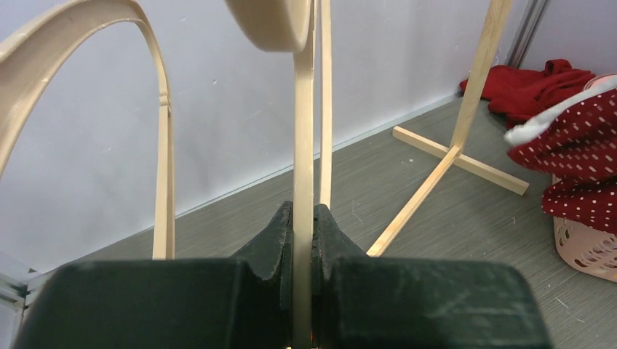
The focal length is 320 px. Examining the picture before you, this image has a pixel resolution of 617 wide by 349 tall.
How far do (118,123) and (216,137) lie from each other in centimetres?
15.3

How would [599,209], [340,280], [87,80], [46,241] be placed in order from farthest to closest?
[46,241], [87,80], [599,209], [340,280]

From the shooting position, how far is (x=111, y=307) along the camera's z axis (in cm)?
3.6

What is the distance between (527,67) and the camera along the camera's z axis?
77.4 cm

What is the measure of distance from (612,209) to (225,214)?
0.56 metres

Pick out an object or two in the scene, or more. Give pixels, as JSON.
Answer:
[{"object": "hanger", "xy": [303, 145]}]

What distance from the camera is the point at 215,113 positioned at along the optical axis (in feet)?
1.74

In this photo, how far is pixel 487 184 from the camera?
58.5cm

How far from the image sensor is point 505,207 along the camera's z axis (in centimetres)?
54.8

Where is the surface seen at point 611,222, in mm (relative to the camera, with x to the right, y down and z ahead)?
(317, 48, 326)

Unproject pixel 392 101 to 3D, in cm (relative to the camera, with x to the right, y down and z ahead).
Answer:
(18.8, -16.8, 70.1)

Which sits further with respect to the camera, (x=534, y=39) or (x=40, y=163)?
(x=534, y=39)

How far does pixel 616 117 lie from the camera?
0.971 feet

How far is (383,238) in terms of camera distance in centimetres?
48.9

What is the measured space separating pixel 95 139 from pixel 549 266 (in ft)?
2.35

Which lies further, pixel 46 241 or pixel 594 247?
pixel 46 241

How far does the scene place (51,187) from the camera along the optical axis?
48.6 cm

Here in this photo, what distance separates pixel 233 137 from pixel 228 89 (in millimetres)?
96
